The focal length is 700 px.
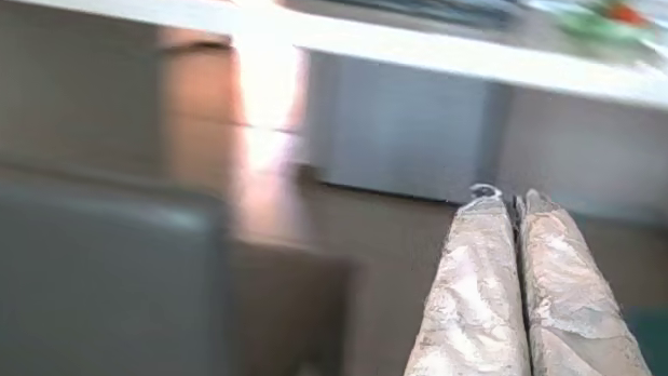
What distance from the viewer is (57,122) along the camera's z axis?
3.905 feet

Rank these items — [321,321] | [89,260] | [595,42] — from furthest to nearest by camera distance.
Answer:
[595,42] > [321,321] > [89,260]

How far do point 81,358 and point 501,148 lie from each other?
2.310 m

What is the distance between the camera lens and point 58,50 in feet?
3.834

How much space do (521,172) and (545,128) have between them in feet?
0.650

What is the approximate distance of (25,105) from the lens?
1.104 metres

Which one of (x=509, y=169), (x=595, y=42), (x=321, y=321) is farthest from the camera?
(x=509, y=169)

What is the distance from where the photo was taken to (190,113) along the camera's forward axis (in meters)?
3.493

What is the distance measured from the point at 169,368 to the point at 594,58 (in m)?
0.583

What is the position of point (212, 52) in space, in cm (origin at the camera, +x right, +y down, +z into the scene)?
(-68.7, -79.3, 441.6)

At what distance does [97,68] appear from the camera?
128.3cm

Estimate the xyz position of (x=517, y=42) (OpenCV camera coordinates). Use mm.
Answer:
(221, -173, 826)

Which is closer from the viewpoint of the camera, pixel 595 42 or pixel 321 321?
pixel 321 321

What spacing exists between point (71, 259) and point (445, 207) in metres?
2.231

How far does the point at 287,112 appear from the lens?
11.680 feet

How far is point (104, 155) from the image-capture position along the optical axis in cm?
133.1

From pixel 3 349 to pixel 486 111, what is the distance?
2202 millimetres

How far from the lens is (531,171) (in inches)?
104.43

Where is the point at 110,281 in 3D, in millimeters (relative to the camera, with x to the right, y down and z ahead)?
(-142, 62, 483)

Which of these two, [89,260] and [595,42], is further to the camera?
[595,42]

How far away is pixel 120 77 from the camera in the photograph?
1365 millimetres
